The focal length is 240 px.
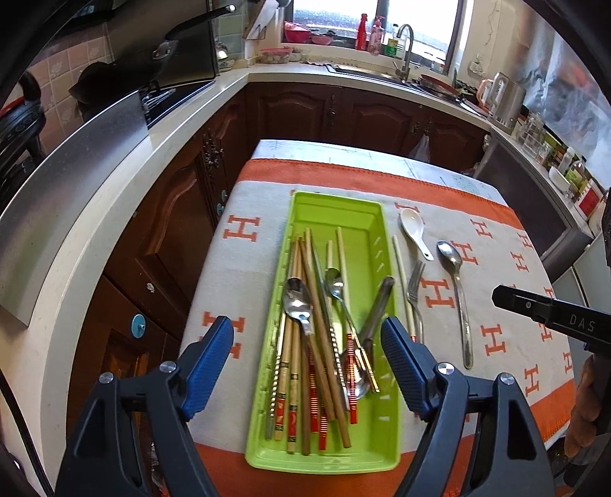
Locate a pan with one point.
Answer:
[160, 61]

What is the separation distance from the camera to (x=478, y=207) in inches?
16.00

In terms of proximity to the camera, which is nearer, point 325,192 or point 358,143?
point 325,192

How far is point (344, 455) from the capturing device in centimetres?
15.8

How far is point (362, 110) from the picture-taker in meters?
0.768

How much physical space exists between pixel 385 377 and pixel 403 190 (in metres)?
0.338

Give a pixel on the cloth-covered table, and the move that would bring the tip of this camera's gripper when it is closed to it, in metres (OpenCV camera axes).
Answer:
(244, 264), offset (-0.071, -0.028, 0.148)

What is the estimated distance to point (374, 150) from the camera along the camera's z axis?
35.80 inches

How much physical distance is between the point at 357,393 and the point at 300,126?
36.37 inches

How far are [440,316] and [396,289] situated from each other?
69 millimetres

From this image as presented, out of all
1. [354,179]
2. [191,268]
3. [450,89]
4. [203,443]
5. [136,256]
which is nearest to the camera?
[203,443]

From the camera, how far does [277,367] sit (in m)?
0.203

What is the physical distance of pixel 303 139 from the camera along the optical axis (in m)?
0.883

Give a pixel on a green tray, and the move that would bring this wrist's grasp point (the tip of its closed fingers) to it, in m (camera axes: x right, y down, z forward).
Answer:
[336,208], offset (0.043, -0.102, 0.176)

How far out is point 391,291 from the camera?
217mm

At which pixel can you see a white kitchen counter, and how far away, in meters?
(115, 214), 0.200 meters

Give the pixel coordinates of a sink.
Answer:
(370,74)

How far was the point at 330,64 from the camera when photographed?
0.903 m

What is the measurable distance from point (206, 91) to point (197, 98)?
7.4 centimetres

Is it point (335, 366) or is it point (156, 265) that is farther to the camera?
point (156, 265)

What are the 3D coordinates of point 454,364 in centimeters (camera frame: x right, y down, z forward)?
(17.8, 12.4, 21.6)

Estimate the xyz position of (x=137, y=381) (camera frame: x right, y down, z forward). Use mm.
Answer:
(-62, 45, 62)
